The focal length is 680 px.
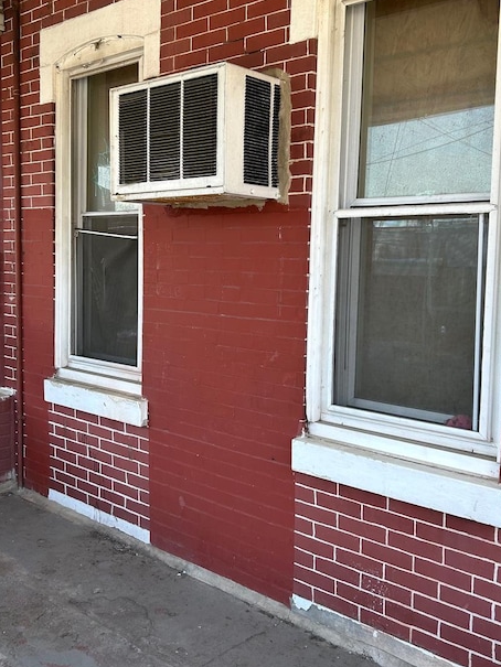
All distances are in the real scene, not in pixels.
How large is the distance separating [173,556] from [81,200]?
96.6 inches

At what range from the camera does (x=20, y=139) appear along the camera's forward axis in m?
4.89

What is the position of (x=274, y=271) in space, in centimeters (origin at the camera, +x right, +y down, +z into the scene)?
(12, -31, 337)

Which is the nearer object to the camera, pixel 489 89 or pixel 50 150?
pixel 489 89

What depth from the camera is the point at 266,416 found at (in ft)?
11.3

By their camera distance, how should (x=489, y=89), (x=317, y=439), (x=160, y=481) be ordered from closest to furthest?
(x=489, y=89) < (x=317, y=439) < (x=160, y=481)

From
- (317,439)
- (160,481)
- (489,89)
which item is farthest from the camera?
(160,481)

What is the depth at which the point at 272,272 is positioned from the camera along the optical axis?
3.38m

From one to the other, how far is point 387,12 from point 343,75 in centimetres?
33

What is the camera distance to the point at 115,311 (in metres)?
4.53

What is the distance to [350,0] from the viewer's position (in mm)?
3072

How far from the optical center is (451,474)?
9.09 ft

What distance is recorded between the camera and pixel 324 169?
318cm

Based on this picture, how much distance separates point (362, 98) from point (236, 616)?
2605 millimetres

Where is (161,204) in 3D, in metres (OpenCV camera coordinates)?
(-0.51, -0.74, 3.85)

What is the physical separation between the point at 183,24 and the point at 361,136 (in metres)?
1.30

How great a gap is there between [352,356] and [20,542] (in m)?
2.46

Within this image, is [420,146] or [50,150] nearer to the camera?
[420,146]

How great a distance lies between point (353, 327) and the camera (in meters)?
3.25

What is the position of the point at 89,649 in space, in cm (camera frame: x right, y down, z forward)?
(-73, 144, 311)

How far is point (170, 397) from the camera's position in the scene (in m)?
3.94

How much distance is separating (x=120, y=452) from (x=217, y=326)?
3.99 ft

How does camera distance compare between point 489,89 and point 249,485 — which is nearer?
point 489,89
